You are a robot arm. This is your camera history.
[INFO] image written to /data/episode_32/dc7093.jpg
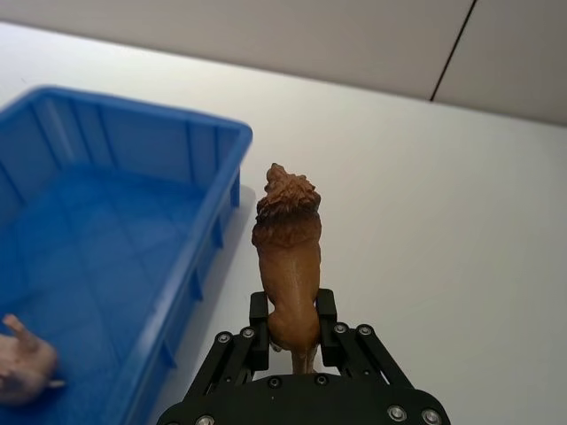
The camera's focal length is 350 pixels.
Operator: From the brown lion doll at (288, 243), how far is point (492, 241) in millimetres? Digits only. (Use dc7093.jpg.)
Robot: 244
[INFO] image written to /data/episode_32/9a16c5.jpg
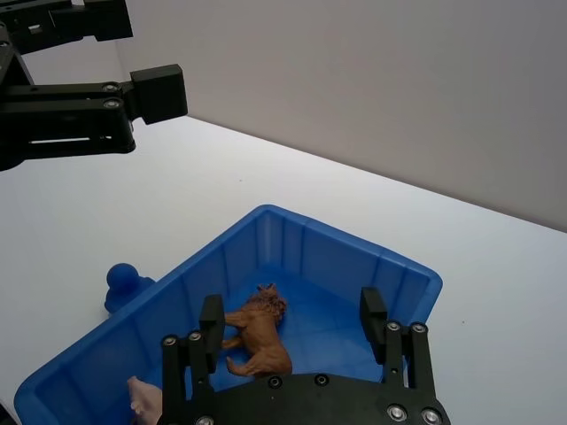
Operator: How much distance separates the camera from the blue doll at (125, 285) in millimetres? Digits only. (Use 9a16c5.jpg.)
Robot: 311
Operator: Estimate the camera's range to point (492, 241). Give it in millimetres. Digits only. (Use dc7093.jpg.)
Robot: 316
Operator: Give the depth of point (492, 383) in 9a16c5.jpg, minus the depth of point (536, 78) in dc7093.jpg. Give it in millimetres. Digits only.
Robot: -150
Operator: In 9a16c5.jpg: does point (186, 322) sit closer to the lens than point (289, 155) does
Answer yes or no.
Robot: Yes
